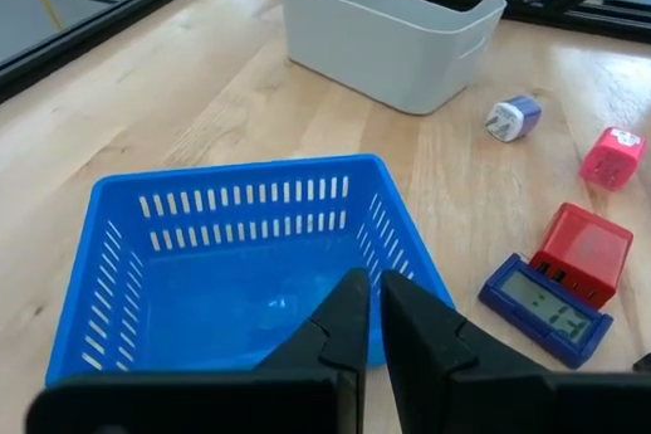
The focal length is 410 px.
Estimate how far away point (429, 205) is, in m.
0.301
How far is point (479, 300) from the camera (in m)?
0.246
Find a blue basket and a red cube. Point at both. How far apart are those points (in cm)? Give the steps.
Blue basket: at (221, 245), depth ≈ 24.9 cm
Red cube: at (581, 253), depth ≈ 24.2 cm
Gap in the image plane ≈ 21.7 cm
Depth gap = 24.9 − 24.2 = 0.7 cm
Total distance = √(gap in the image plane² + depth gap²) = √(21.7² + 0.7²) = 21.7 cm
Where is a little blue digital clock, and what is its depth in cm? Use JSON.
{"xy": [556, 320], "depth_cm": 22.4}
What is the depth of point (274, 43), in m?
0.473
